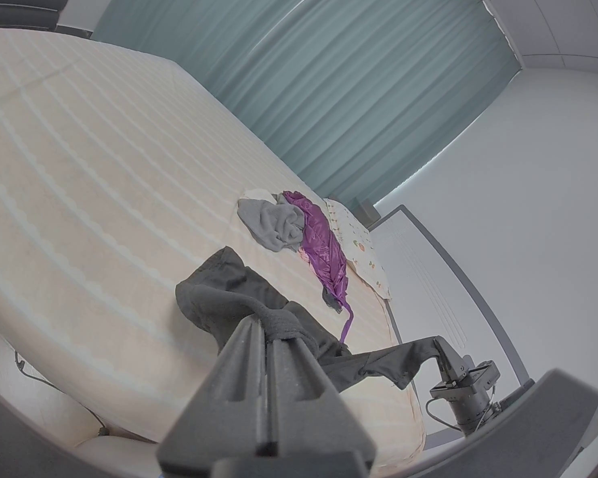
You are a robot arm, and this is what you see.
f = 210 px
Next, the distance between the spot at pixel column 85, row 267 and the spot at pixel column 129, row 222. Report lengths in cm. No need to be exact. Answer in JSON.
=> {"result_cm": 11}
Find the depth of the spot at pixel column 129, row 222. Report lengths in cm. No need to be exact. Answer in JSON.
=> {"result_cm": 27}
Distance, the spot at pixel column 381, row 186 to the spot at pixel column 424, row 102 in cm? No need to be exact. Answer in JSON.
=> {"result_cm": 83}
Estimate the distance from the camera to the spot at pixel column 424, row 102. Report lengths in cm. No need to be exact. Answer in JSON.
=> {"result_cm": 141}
